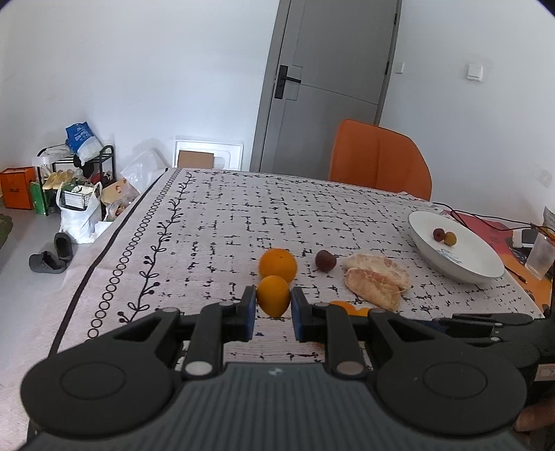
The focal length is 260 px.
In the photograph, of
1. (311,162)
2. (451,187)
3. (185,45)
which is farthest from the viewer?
(311,162)

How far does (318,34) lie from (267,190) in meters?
1.526

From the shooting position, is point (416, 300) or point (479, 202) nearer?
point (416, 300)

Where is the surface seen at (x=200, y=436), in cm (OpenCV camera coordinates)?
(-1.4, 3.9, 3.6)

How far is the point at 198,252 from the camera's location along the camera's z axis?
276mm

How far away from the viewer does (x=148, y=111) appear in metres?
1.446

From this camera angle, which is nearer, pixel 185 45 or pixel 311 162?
pixel 185 45

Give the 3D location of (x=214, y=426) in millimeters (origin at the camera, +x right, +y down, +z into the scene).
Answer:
(-12, 39, 40)

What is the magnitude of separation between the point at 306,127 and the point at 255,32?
750 millimetres

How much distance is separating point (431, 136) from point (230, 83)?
1.265 m

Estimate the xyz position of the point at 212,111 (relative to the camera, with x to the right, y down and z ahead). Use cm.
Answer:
(-40.8, -78.8, 152.9)

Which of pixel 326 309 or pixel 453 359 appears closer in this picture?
pixel 453 359

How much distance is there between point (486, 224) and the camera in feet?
2.095

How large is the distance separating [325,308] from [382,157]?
92.9 centimetres

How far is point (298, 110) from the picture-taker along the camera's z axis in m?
1.593

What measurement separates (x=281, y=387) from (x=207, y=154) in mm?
1720

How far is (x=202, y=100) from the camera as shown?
1481mm

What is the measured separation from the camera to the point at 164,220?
32.8 centimetres

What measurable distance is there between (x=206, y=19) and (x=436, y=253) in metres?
1.774

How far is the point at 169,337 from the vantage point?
3.09 inches

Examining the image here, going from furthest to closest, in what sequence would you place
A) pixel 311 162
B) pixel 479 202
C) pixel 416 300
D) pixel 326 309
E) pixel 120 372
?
pixel 311 162
pixel 479 202
pixel 416 300
pixel 326 309
pixel 120 372

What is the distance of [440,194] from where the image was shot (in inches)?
44.94

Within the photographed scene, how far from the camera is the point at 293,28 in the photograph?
1288mm
